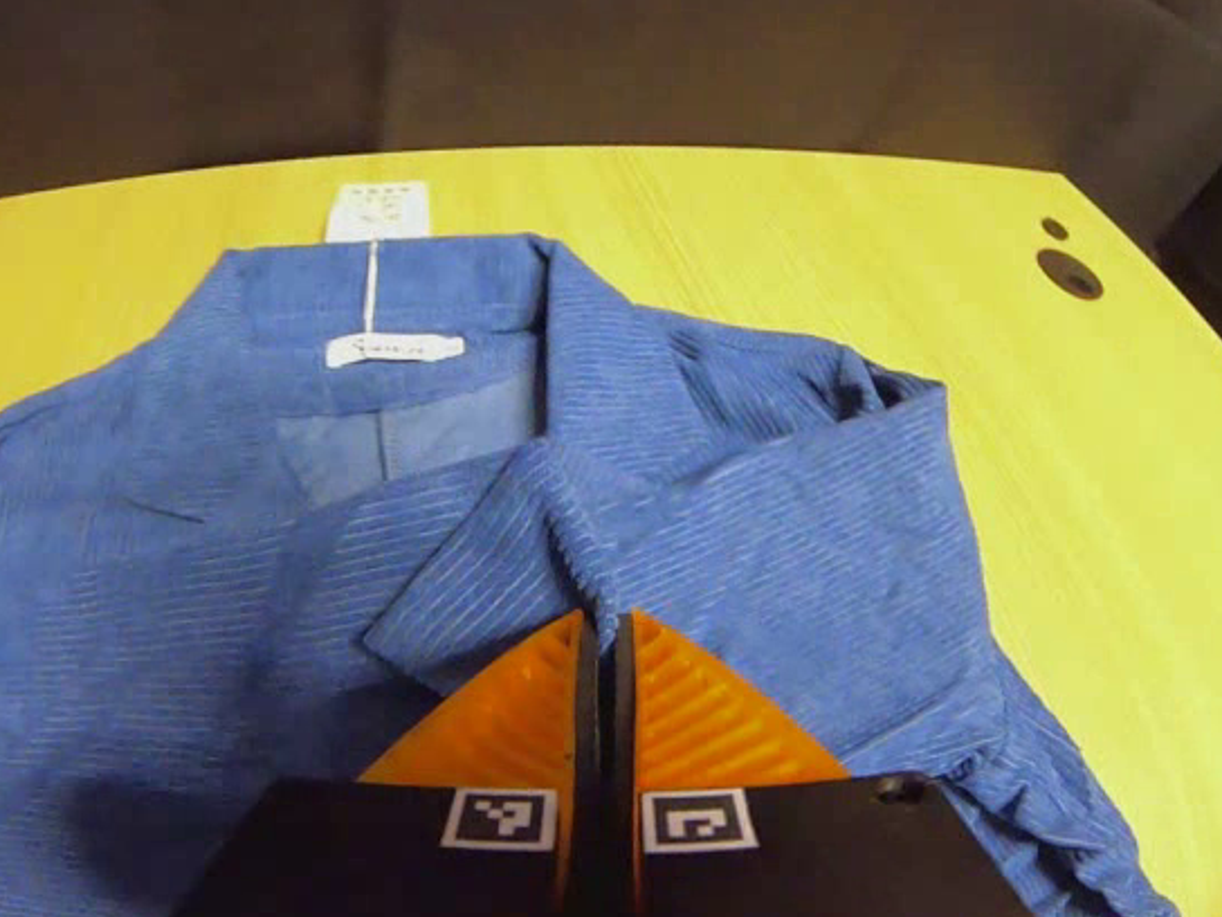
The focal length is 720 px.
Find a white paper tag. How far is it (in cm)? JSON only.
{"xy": [365, 347], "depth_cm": 26.0}
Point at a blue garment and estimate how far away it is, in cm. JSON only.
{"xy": [205, 565], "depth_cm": 19.2}
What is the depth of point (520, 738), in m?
0.096
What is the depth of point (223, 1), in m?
0.252
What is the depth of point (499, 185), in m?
0.370
